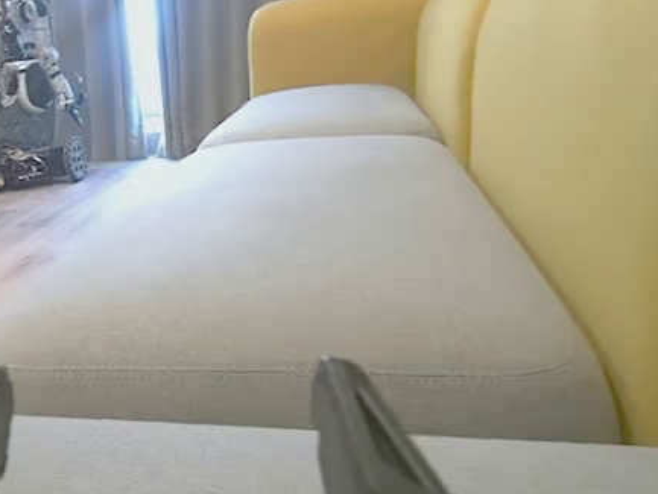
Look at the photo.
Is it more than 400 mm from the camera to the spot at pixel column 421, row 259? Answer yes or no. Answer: Yes.
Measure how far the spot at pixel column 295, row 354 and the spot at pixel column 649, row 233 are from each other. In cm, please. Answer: 26.6 cm.
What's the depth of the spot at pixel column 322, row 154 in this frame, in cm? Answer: 138.6 cm.
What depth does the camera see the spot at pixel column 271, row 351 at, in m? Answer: 0.604 m.
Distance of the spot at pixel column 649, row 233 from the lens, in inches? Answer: 23.7 in.
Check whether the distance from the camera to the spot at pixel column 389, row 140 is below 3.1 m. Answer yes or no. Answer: Yes.
